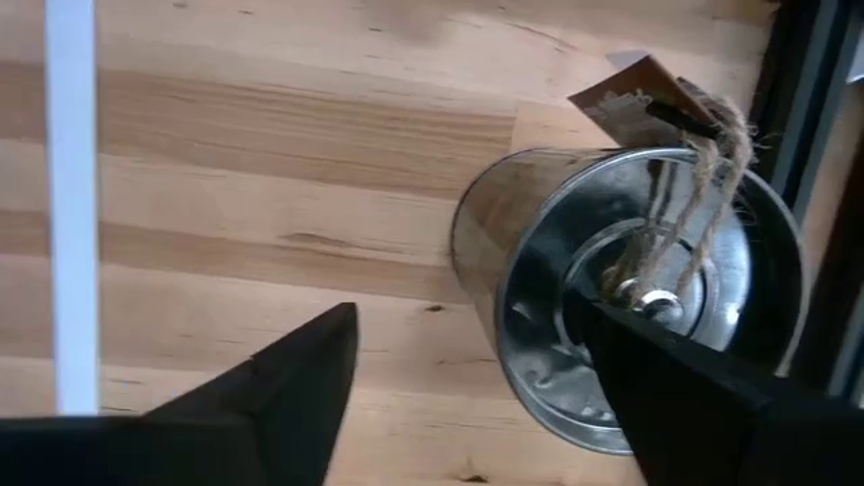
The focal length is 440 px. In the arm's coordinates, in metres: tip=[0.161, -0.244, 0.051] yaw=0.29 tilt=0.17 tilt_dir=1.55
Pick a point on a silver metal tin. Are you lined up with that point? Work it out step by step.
Silver metal tin: pixel (564, 245)
Spot straight below the gripper: (463, 264)
Error right in the picture ≈ 0.016 m
Error up in the picture ≈ 0.020 m
Picture right, in the arm's axes = (cos(yaw), sin(yaw)) = (cos(0.29), sin(0.29)) = (0.958, 0.286)
Picture up, in the arm's axes = (-sin(yaw), cos(yaw)) = (-0.286, 0.958)
Move = error right × picture right + error up × picture up = 0.016 × (0.958, 0.286) + 0.020 × (-0.286, 0.958) = (0.010, 0.024) m
Target = tip + move = (0.161, -0.244) + (0.010, 0.024) = (0.171, -0.220) m
Distance to move = √(0.010² + 0.024²) = 0.026 m
Lined up (within 0.02 m)? 0.026 ≥ 0.02, so no
